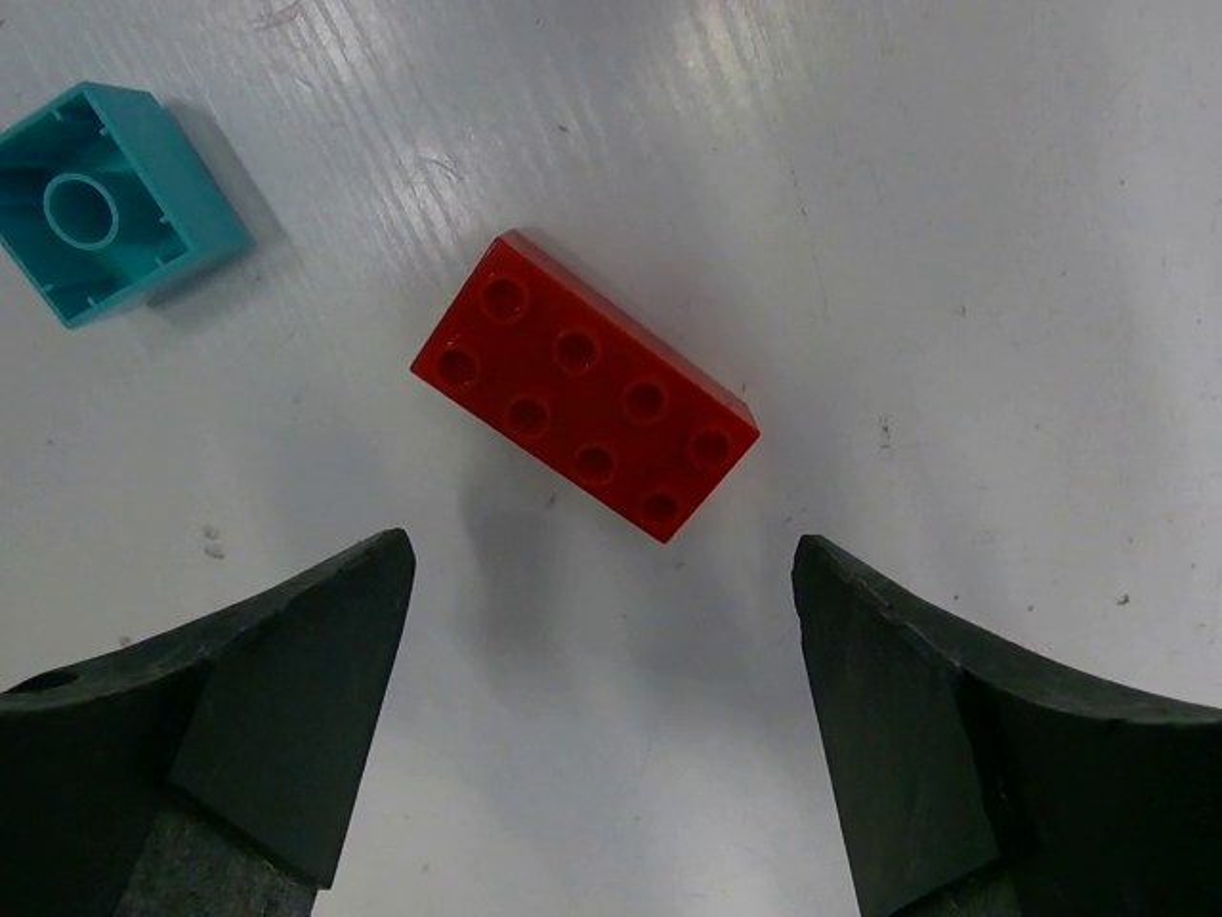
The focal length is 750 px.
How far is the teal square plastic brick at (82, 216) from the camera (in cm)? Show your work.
Actual span ≈ 3.7 cm
Opposite edges: (15, 259), (192, 146)
Span in the image = √((192 - 15)² + (259 - 146)²) = 210 px
Distance = focal length · actual span / span in the image = 750 · 3.7 / 210 = 13.2 cm
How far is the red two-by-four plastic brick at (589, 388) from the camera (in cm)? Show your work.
Actual span ≈ 6.2 cm
Opposite edges: (457, 297), (722, 479)
Span in the image = √((722 - 457)² + (479 - 297)²) = 321 px
Distance = focal length · actual span / span in the image = 750 · 6.2 / 321 = 14.5 cm
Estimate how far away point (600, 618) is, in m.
0.184
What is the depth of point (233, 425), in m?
0.167
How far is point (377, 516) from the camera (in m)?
0.175
